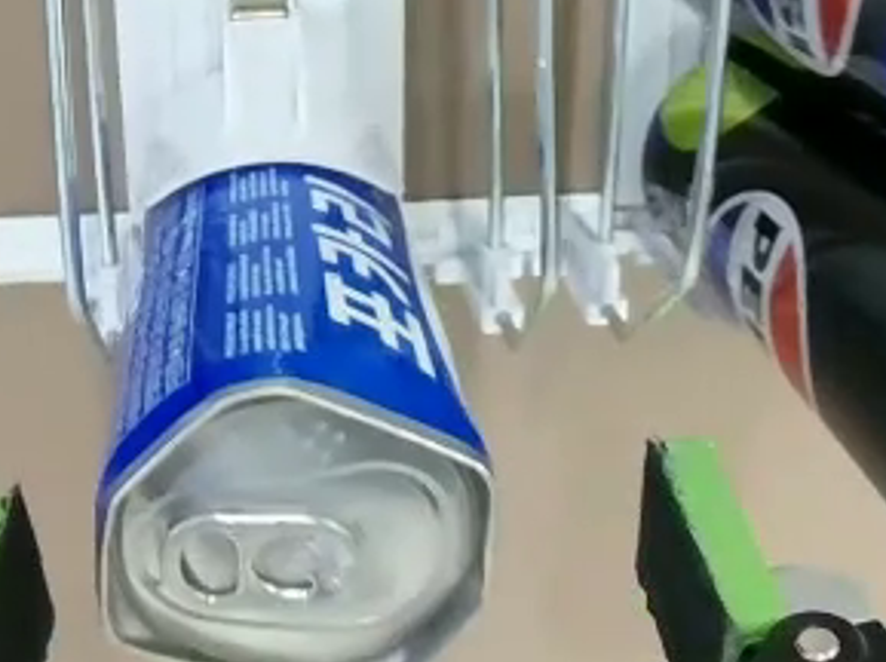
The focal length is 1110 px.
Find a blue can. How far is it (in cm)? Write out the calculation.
Pixel: (298, 473)
Edges: (122, 401), (485, 456)
Apparent span = sqrt((485 - 122)^2 + (456 - 401)^2) = 367 px
Actual span: about 4.6 cm
Depth = focal length * actual span / apparent span = 1110 * 4.6 / 367 = 13.9 cm
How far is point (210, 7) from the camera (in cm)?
24.6
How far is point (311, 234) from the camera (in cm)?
16.3
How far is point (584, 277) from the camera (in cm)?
26.1
